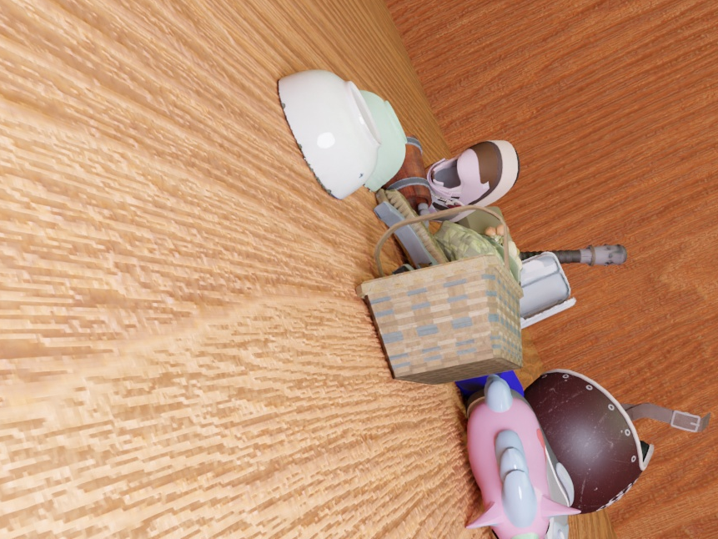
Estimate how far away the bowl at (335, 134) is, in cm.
87.1
